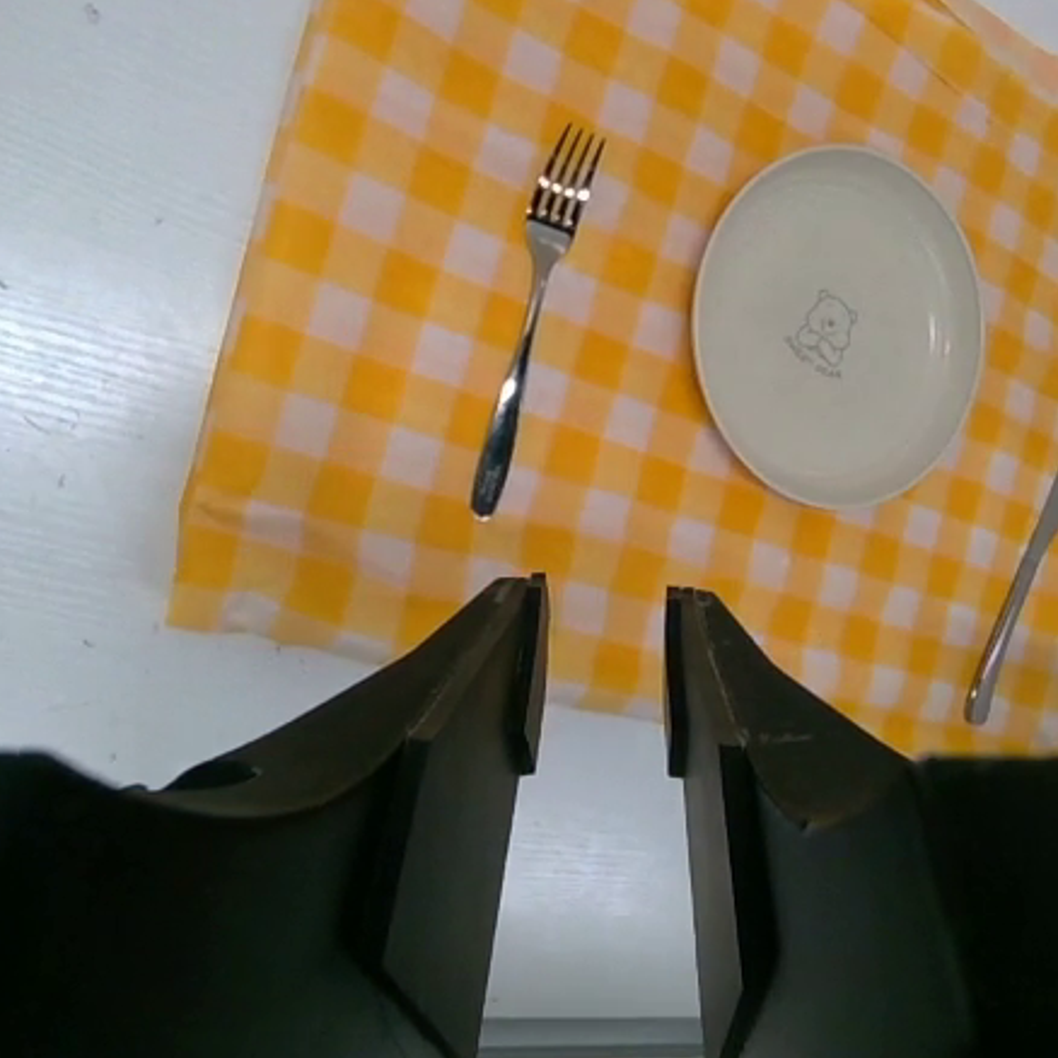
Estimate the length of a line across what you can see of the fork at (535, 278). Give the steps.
Physical span: about 18.8 cm
Edges: (471, 498), (579, 129)
Apparent span = sqrt((579 - 471)^2 + (498 - 129)^2) = 384 px
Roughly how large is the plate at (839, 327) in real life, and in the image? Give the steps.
Physical span: about 19.9 cm
Edges: (839, 146), (839, 508)
Apparent span = 508 - 146 = 362 px
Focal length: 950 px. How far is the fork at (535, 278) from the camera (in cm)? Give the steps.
Depth = focal length * physical span / apparent span = 950 * 18.8 / 384 = 46.5 cm
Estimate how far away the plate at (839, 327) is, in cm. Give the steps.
Depth = focal length * physical span / apparent span = 950 * 19.9 / 362 = 52.2 cm
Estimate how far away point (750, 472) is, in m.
0.524
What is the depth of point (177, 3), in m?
0.388
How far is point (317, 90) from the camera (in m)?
0.404
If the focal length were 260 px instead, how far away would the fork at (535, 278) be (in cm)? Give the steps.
Depth = focal length * physical span / apparent span = 260 * 18.8 / 384 = 12.7 cm
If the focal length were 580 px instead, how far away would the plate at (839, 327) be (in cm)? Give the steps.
Depth = focal length * physical span / apparent span = 580 * 19.9 / 362 = 31.9 cm
